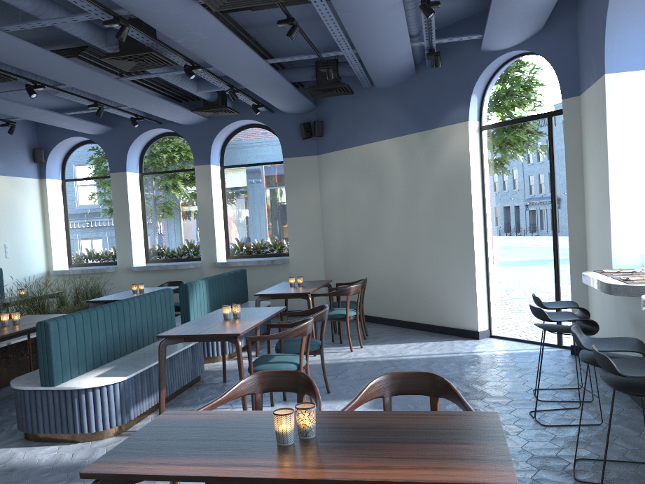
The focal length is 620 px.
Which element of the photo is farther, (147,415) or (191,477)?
(147,415)

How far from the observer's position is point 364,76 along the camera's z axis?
8.42 metres

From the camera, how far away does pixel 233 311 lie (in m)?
5.57

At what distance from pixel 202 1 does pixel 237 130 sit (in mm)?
5865

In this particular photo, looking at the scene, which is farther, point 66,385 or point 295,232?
point 295,232

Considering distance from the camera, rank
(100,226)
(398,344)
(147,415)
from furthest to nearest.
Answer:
(100,226)
(398,344)
(147,415)

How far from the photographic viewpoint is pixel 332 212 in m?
10.1

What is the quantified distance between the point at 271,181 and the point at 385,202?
2.78m

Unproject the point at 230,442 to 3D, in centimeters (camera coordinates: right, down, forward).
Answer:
(-35, 75, 232)

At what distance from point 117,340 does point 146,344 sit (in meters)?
0.55

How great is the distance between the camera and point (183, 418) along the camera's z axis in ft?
8.69

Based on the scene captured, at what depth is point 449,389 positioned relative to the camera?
294 centimetres

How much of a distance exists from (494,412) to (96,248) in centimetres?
1052

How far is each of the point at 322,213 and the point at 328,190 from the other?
1.35 feet

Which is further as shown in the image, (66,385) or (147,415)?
(147,415)

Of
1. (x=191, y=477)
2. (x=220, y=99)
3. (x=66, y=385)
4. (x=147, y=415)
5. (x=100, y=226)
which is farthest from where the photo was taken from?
(x=100, y=226)

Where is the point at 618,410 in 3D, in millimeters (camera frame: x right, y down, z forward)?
(2244, 1277, 4741)

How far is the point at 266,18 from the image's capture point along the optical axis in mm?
7058

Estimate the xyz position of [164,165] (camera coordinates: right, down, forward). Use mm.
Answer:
(-2902, -1405, 11405)

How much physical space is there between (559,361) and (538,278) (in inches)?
45.3

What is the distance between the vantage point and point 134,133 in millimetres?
10957

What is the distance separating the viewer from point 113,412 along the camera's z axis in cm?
473

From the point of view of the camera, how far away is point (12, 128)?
9794mm
